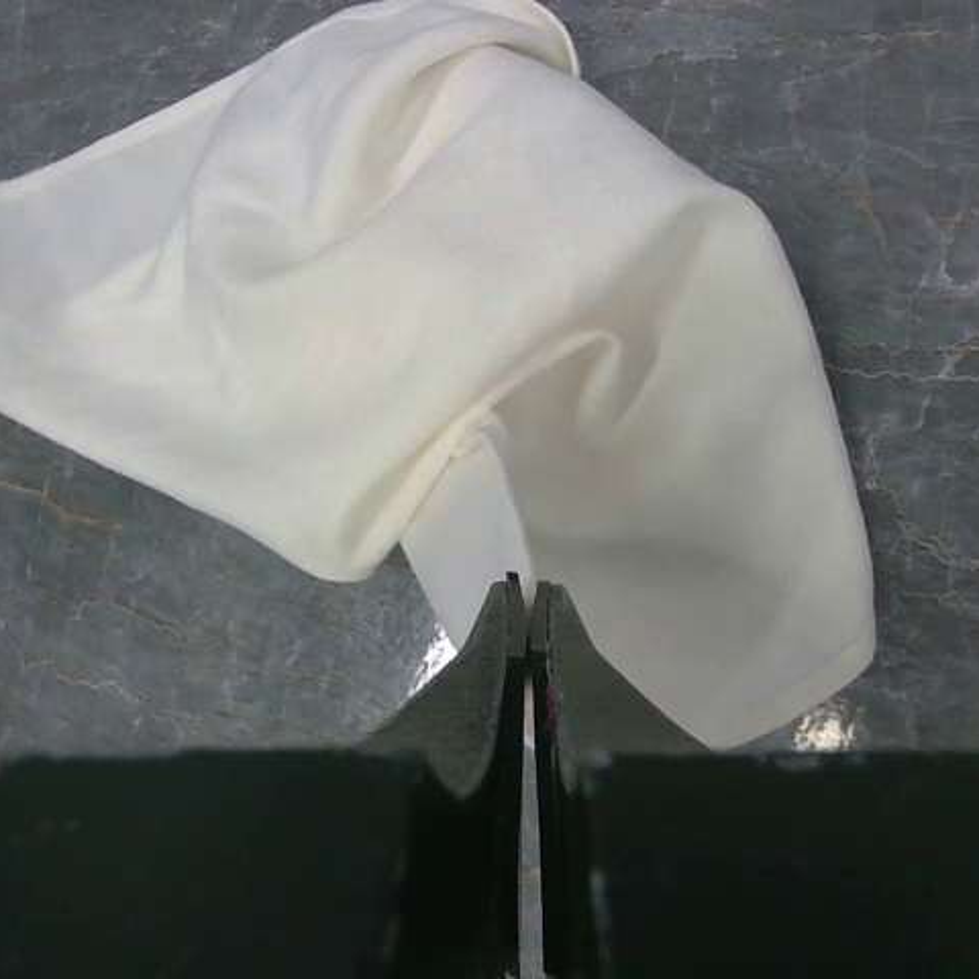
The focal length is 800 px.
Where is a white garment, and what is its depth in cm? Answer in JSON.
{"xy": [390, 290], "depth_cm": 26.5}
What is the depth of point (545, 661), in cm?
10.6
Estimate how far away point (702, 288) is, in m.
0.26
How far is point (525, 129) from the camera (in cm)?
26.0
